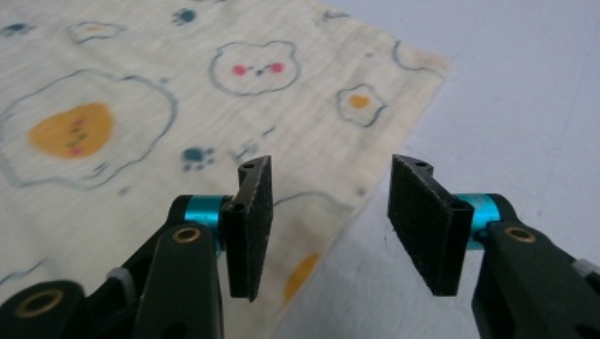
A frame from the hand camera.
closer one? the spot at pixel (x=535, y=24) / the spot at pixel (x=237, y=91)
spot at pixel (x=237, y=91)
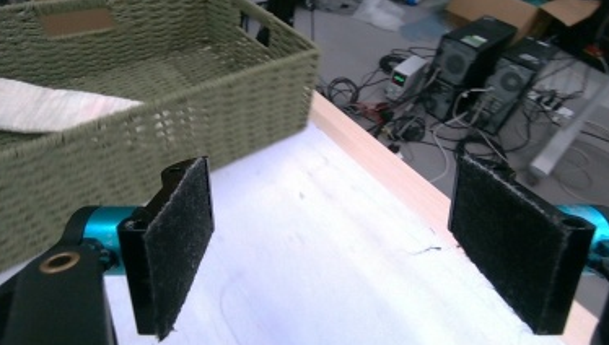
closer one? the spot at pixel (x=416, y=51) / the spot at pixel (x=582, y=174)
spot at pixel (x=582, y=174)
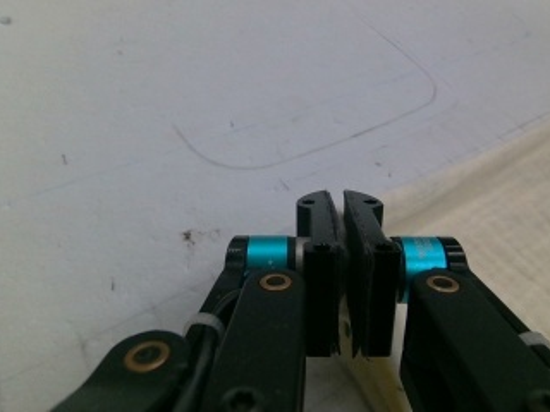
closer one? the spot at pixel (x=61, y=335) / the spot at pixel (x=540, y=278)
spot at pixel (x=61, y=335)
